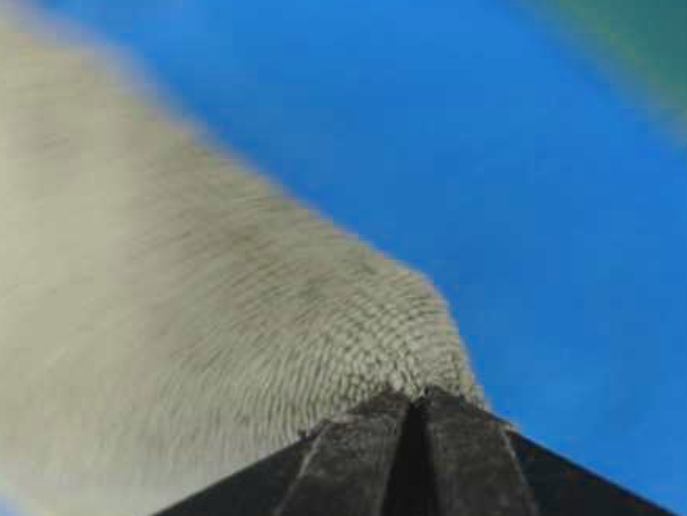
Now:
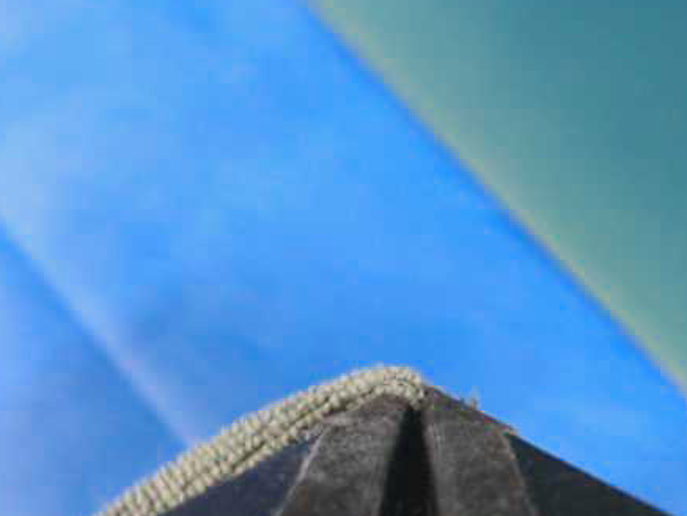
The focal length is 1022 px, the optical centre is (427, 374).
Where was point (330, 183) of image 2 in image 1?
out of view
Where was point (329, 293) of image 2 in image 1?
[357, 36]
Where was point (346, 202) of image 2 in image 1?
out of view
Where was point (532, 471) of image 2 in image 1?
on the gripper
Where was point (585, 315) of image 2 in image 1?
[532, 39]
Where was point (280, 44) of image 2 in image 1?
out of view
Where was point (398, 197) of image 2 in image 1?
out of view
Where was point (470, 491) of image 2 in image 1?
on the gripper
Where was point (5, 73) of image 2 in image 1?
out of view
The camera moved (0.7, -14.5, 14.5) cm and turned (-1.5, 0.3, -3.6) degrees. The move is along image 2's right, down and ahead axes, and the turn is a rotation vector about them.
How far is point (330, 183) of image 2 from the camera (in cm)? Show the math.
In image 1: out of view, so can't triangulate
Depth by eye: about 33.9 cm
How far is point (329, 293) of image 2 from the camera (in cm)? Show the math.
In image 1: (357, 36)
Lens distortion: small
Corrected for the turn = (357, 36) rotated by (1.5, -0.3, 3.6) degrees = (373, 2)
Disparity in y = 2 - 293 = -291 px
Pixels from centre = 2 - 374 = -372 px
Depth = (focal length * move down - pixels from centre * move ahead) / disparity = (1022 * (-14.5) - (-372) * 14.5) / (-291) = (-14819 - (-5394)) / (-291) = -9425 / (-291) = 32.4 cm
